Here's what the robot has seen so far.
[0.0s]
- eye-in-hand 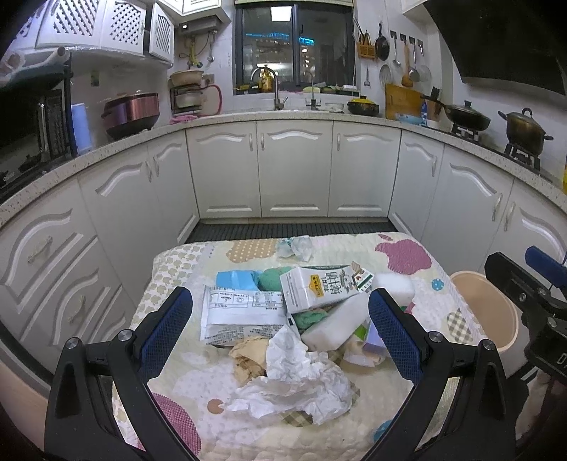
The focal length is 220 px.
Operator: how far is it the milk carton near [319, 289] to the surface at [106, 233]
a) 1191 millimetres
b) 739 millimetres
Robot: b
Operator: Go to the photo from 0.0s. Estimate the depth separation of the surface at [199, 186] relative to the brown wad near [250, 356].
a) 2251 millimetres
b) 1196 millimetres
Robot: b
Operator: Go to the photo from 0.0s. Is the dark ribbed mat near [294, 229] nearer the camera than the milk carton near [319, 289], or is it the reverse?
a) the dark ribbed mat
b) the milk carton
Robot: b
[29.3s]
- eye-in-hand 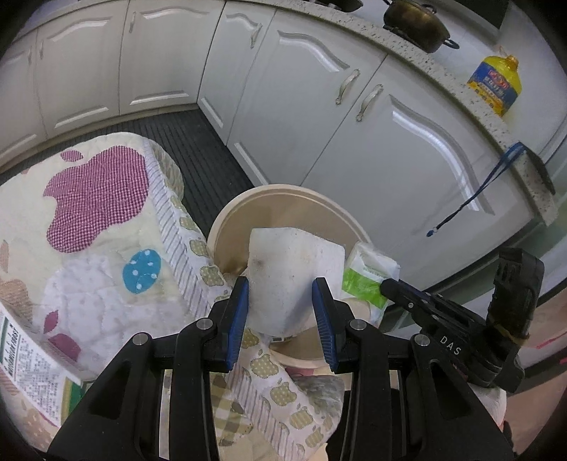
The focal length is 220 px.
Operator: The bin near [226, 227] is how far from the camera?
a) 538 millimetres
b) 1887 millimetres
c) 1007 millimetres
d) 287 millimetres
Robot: d
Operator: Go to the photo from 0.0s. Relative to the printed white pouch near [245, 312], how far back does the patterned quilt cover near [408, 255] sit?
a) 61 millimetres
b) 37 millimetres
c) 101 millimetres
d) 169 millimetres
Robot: d
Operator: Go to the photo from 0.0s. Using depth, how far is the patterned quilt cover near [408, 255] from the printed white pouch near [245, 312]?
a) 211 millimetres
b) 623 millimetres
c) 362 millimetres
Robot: c
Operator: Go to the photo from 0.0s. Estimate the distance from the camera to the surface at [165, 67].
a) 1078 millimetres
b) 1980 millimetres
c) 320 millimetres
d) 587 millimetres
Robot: a
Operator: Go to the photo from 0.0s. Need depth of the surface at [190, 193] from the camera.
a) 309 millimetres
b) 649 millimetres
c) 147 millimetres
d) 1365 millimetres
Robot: d
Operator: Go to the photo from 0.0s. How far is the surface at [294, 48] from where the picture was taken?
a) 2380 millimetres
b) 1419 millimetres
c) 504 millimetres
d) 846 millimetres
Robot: b
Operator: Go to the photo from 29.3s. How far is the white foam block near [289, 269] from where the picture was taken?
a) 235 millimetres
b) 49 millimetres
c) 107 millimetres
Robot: c
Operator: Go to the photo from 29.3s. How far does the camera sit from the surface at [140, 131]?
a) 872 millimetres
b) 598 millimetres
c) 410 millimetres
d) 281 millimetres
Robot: a
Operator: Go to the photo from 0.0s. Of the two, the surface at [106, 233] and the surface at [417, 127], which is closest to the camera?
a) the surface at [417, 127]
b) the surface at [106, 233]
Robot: b
